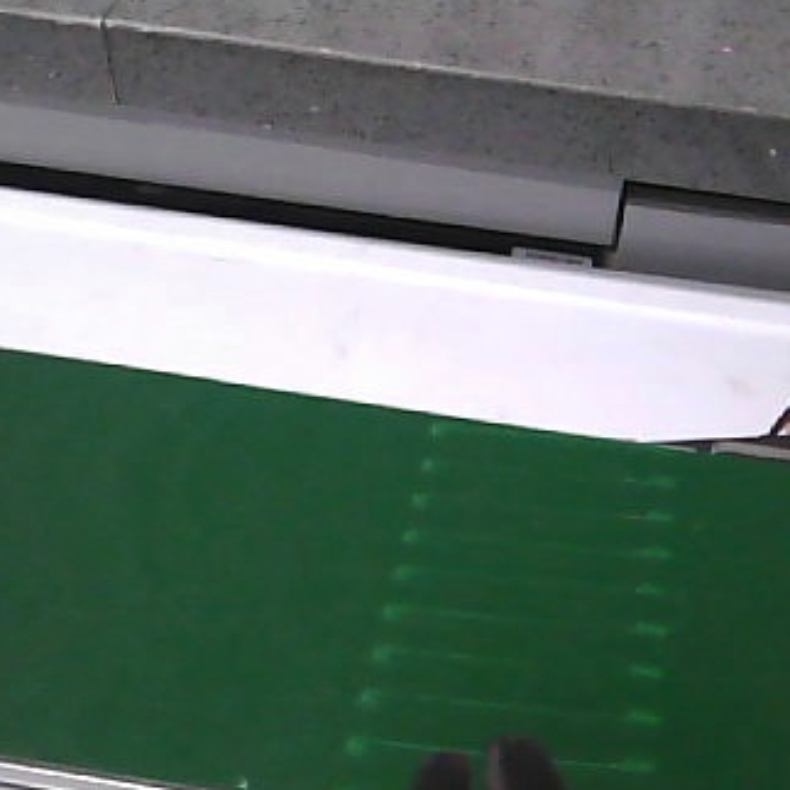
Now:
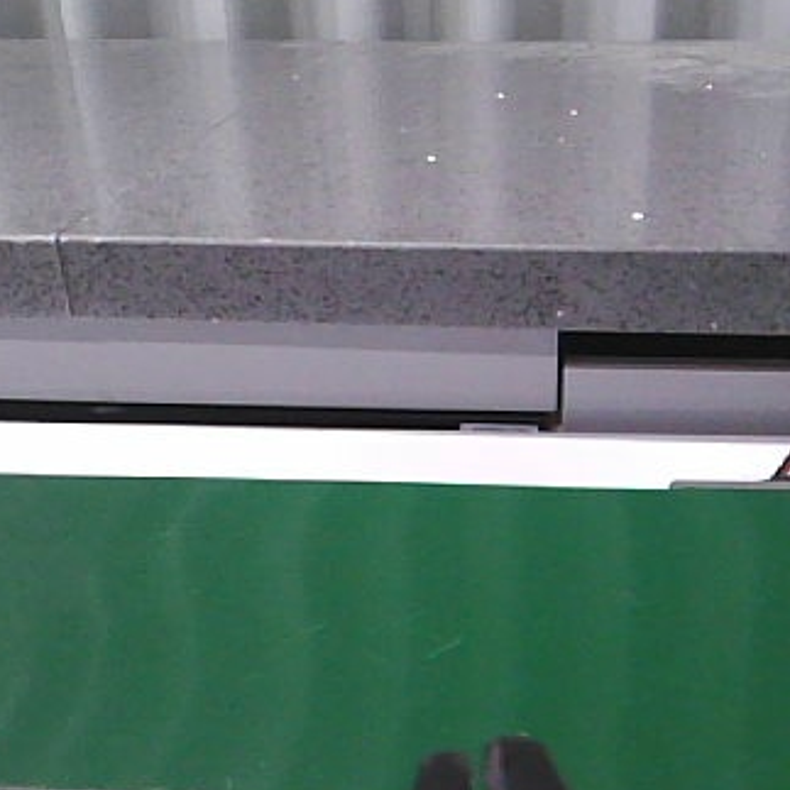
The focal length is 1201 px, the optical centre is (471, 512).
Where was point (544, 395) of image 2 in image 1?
[601, 227]
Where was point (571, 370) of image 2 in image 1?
[632, 208]
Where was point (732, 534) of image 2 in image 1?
[766, 516]
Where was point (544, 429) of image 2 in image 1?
[598, 264]
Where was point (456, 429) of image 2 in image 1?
[507, 254]
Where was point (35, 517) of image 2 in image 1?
[94, 419]
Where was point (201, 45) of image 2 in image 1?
out of view
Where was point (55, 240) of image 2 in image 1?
[100, 24]
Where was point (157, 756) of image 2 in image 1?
[217, 740]
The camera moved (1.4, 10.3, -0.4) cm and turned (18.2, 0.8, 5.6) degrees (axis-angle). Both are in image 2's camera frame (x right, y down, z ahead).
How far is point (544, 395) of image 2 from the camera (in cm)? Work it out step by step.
Match in image 1: (601, 227)
Lens distortion: small
Without the rotation = (601, 227) rotated by (-18.2, -0.8, -5.6) degrees = (572, 603)
Disparity in y = 603 - 395 = 208 px
Pixels from centre = 603 - 512 = 91 px
Depth = (focal length * move down - pixels from centre * move ahead) / disparity = (1201 * 10.3 - 91 * (-0.4)) / 208 = (12370.3 - (-36.4)) / 208 = 12406.7 / 208 = 59.6 cm
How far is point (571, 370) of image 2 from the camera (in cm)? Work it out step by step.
Match in image 1: (632, 208)
Lens distortion: small
Without the rotation = (632, 208) rotated by (-18.2, -0.8, -5.6) degrees = (599, 583)
Disparity in y = 583 - 370 = 213 px
Pixels from centre = 583 - 512 = 71 px
Depth = (focal length * move down - pixels from centre * move ahead) / disparity = (1201 * 10.3 - 71 * (-0.4)) / 213 = (12370.3 - (-28.4)) / 213 = 12398.7 / 213 = 58.2 cm
